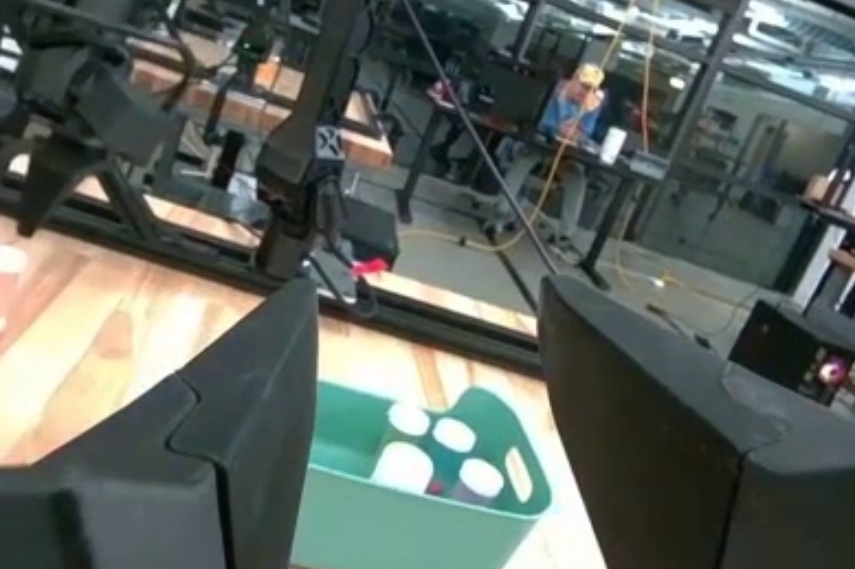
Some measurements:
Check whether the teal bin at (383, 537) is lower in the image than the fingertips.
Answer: yes
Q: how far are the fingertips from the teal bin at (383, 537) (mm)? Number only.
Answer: 317
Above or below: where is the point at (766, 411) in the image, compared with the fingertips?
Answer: below
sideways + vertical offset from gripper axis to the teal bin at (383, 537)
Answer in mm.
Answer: 7 left, 250 down
